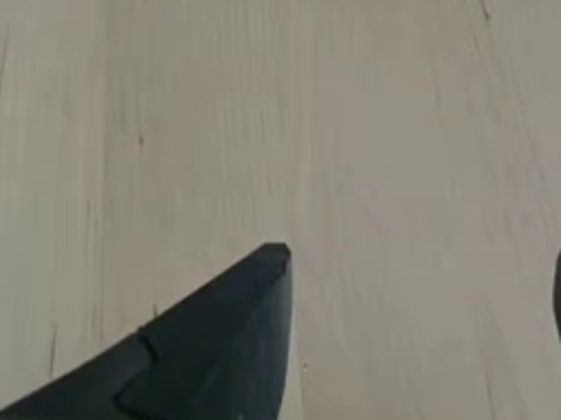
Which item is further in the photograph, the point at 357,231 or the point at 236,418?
the point at 357,231

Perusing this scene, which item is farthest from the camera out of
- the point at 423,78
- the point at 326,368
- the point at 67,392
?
the point at 423,78

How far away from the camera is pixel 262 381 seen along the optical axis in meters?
0.090

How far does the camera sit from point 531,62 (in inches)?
8.16

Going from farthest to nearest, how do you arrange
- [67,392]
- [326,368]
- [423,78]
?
[423,78] → [326,368] → [67,392]

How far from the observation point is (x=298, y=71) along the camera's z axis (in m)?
0.203

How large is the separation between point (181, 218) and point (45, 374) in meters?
0.048

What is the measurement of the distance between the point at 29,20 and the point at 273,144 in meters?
0.078

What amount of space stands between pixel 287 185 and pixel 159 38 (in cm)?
5.7

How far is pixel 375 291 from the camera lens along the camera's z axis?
18.2cm

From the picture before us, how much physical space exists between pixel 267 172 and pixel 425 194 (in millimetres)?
43

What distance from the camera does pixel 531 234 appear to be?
7.41 inches

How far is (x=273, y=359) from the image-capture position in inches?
3.82

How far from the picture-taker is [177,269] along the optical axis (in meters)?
0.182

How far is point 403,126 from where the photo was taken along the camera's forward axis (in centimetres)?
19.8

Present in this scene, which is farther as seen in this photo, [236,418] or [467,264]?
[467,264]

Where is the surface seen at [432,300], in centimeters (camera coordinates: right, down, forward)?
(3.9, 2.3, 18.1)

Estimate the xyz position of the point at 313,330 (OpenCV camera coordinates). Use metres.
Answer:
(0.009, 0.030, 0.178)

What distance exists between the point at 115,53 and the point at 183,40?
19 mm

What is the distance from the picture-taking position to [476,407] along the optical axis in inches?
6.78

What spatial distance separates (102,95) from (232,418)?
13.9 centimetres

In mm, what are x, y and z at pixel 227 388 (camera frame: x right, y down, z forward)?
(-5, 18, 75)

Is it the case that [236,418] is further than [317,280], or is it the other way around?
[317,280]
